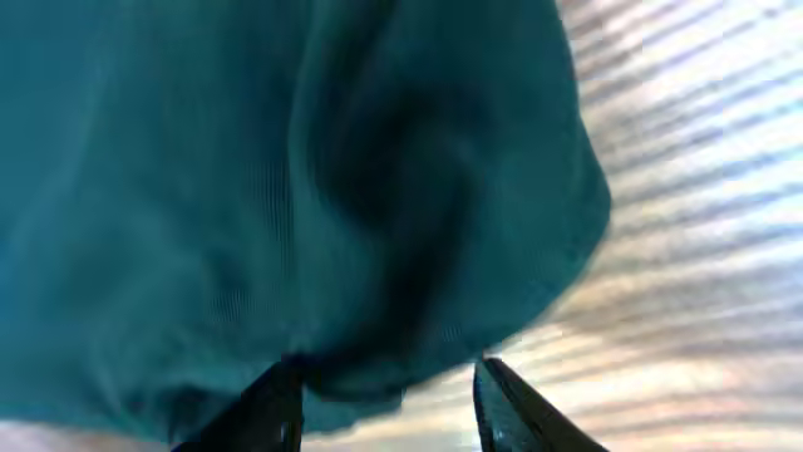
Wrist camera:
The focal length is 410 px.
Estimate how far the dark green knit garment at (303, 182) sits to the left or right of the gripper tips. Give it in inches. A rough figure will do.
left 1 in
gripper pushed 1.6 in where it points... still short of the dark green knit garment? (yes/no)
no
